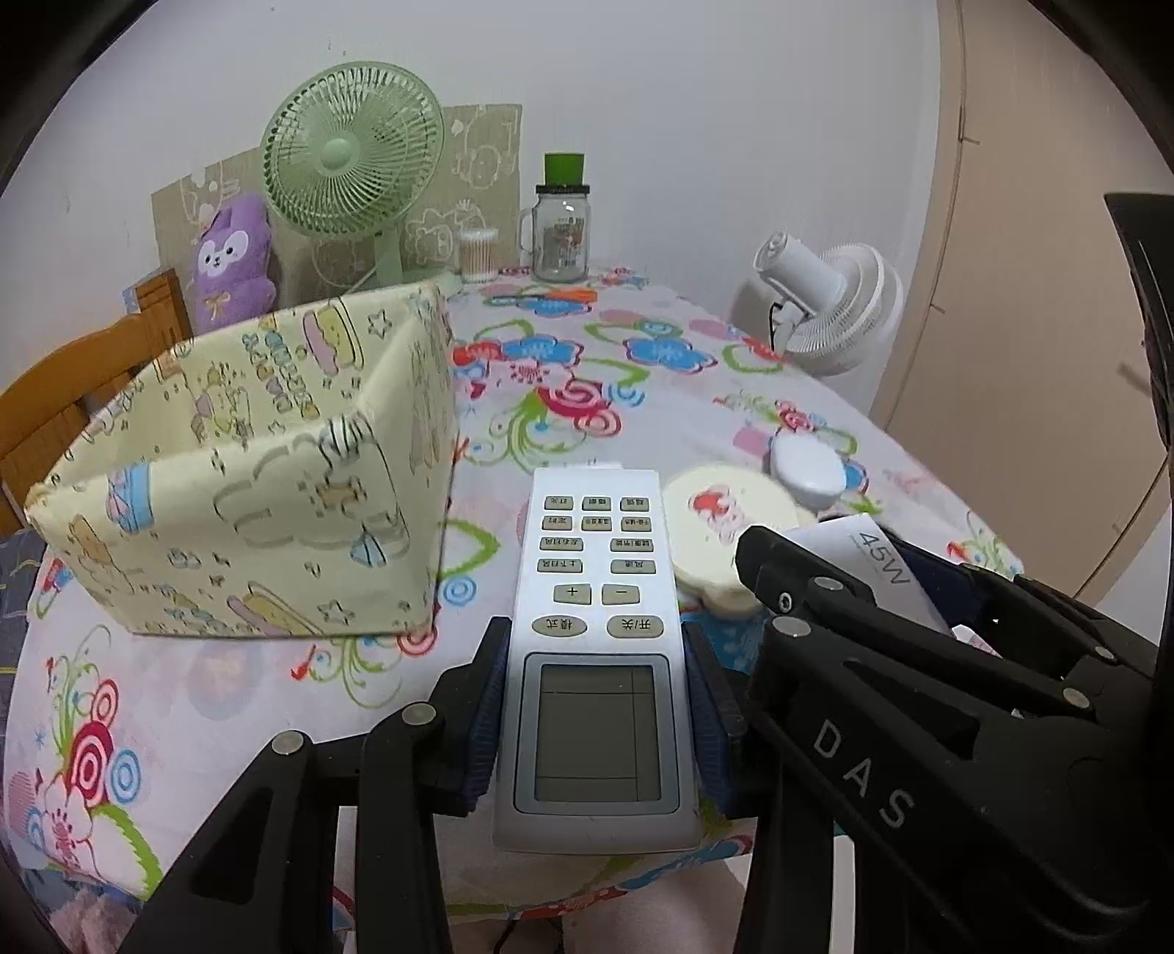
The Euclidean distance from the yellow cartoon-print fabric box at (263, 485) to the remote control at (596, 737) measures 11.0 centimetres.
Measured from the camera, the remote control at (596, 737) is 9.0 centimetres away.
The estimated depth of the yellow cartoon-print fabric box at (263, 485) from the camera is 10.2 centimetres.
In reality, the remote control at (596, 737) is 4.2 centimetres wide.
